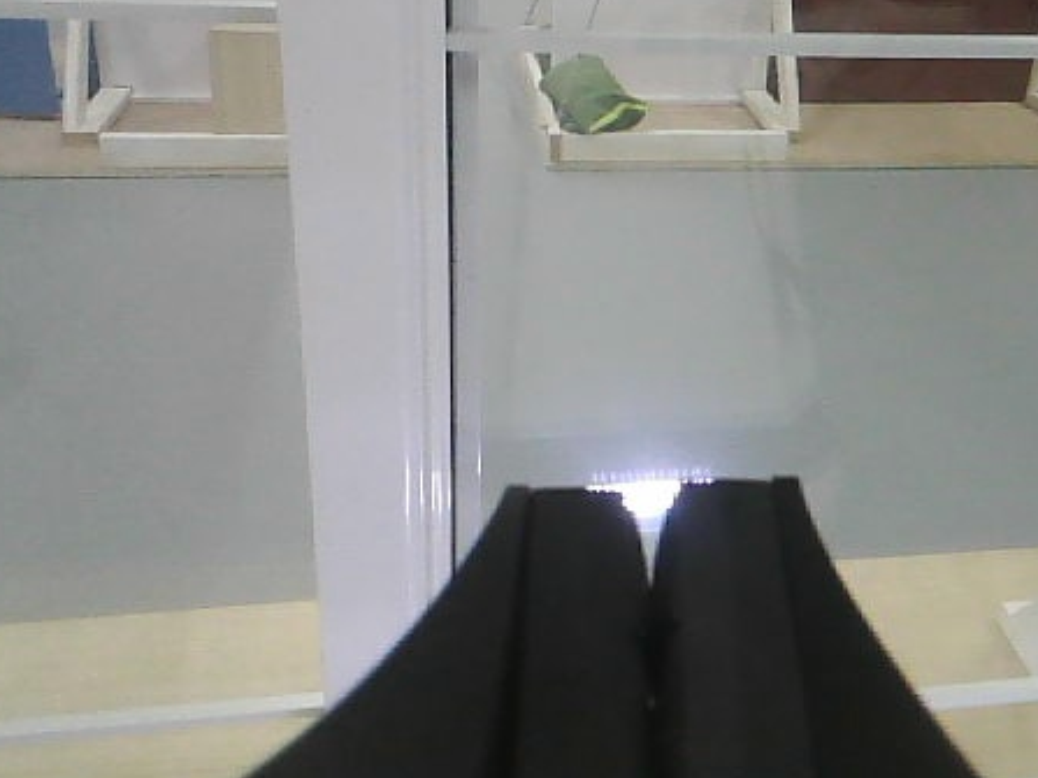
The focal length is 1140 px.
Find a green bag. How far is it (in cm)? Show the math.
Position in the image: (588, 98)
Endpoints: (564, 125), (614, 76)
Span in pixels = √((614 − 564)² + (125 − 76)²) = 70 px
Actual span ≈ 3.5 cm
Distance = focal length × actual span / span in pixels = 1140 × 3.5 / 70 = 57.0 cm
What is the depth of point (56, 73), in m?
0.54
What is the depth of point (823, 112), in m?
0.60
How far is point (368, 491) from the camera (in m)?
0.64
